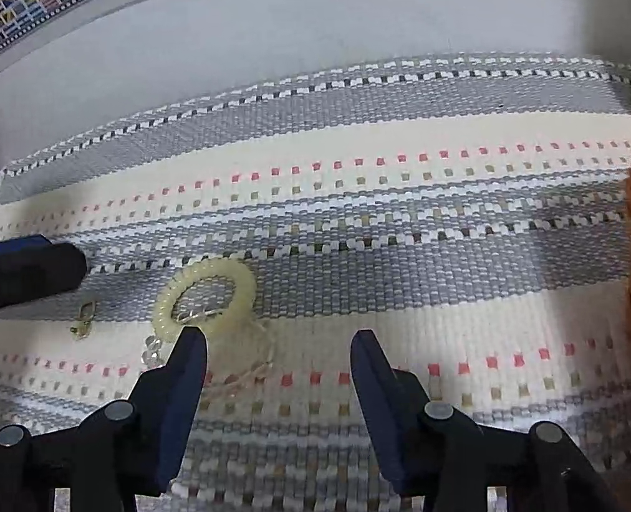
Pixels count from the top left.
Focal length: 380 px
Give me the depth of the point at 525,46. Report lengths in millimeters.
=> 235 millimeters
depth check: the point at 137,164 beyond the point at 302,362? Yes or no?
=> yes
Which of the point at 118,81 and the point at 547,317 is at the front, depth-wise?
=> the point at 547,317
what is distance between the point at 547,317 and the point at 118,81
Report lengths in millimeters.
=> 348 millimeters
